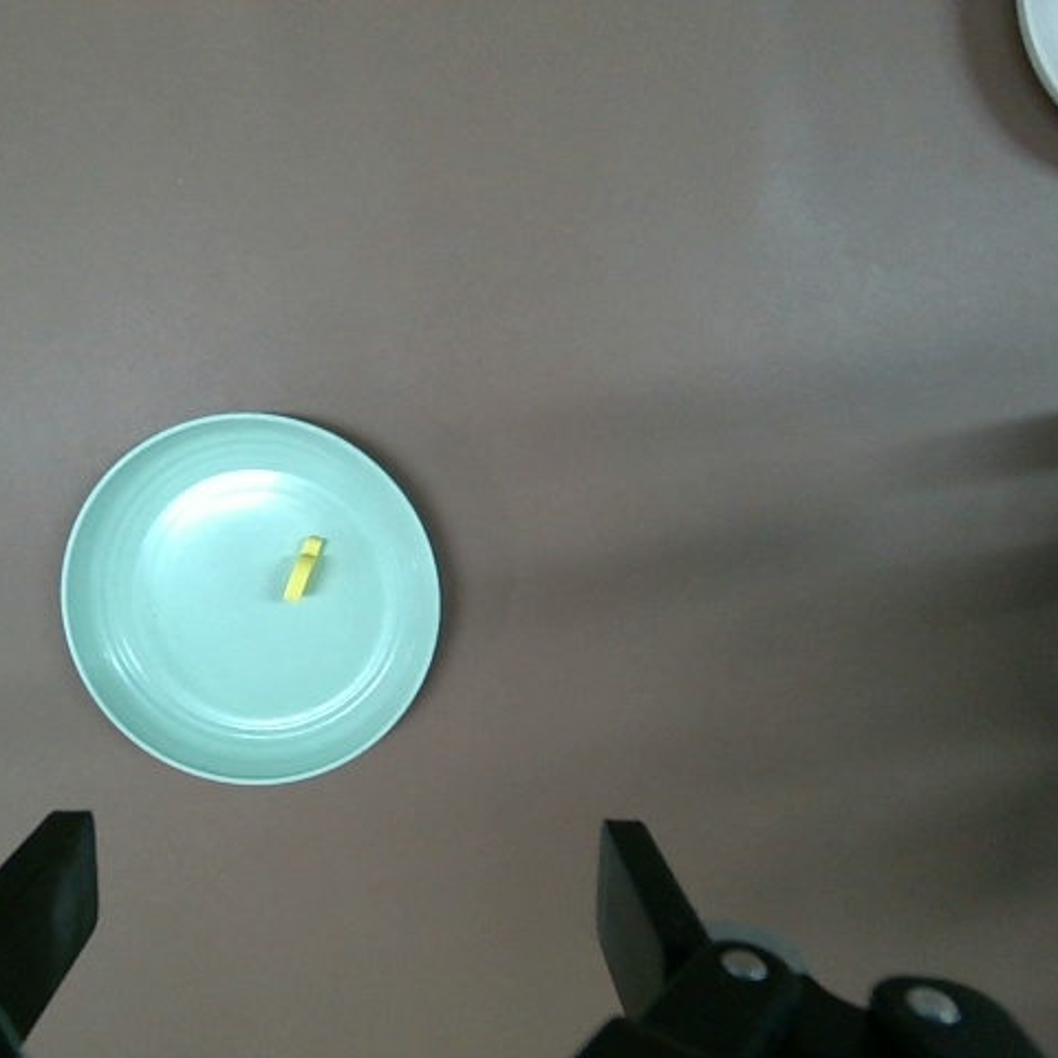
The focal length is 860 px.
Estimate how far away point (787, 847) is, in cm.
49.1
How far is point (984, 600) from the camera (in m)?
0.468
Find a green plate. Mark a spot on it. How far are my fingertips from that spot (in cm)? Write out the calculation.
Where the fingertips would meet: pixel (350, 861), depth ≈ 16.4 cm
Green plate: pixel (243, 684), depth ≈ 47.5 cm
Ahead = object depth − fingertip depth = 47.5 − 16.4 = 31.1 cm
Right of the fingertips ≈ -7.9 cm
Down from the fingertips ≈ 1.9 cm
Straight-line distance = √(ahead² + right² + down²) = √(31.1² + (-7.9)² + 1.9²) = 32.1 cm
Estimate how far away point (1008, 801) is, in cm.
48.5
